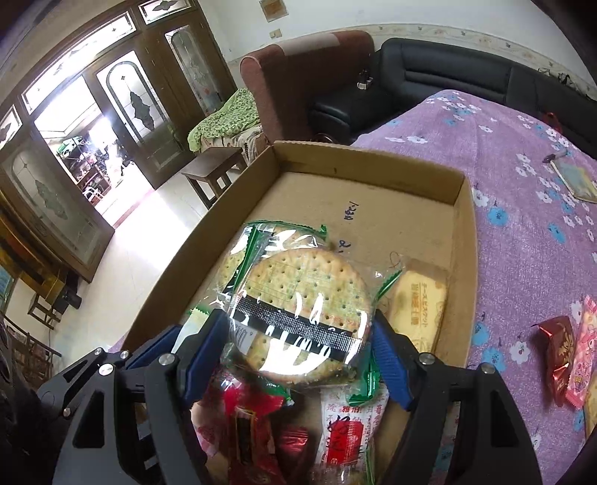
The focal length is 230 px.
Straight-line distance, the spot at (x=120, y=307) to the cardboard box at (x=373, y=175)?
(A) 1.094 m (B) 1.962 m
B

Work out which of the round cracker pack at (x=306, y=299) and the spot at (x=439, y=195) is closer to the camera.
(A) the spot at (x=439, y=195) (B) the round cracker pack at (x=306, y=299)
B

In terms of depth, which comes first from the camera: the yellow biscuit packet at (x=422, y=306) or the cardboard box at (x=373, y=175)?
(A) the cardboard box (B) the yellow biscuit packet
B

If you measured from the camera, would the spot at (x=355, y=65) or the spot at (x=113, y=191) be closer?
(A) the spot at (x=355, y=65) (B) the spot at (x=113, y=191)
A

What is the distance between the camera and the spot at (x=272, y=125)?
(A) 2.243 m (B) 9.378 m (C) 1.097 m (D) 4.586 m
C

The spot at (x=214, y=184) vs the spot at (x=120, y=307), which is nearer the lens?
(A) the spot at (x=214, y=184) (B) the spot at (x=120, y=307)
A

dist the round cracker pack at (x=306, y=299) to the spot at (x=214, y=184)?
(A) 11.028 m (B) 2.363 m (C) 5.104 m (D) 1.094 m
D

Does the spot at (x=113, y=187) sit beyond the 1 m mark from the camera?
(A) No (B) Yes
B

